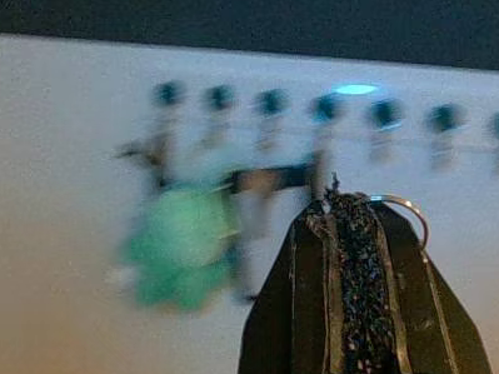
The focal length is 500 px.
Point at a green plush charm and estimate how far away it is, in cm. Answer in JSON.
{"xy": [181, 243], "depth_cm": 33.4}
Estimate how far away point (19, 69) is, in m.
0.380
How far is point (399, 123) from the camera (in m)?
0.328
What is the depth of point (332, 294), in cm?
7.7
